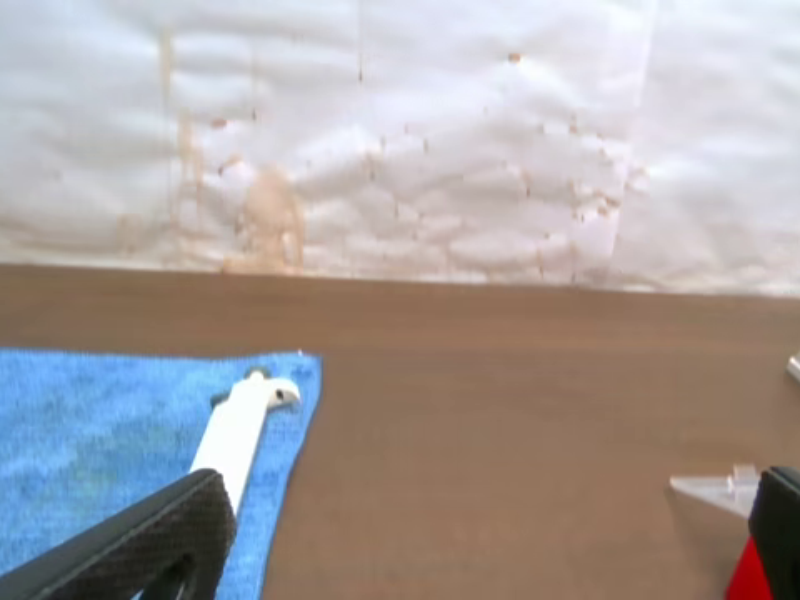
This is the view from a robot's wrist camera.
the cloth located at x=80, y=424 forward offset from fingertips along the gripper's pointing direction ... 0.196 m
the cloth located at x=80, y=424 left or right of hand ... left
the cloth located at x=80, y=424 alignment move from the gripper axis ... 0.281 m to the left and 0.159 m down
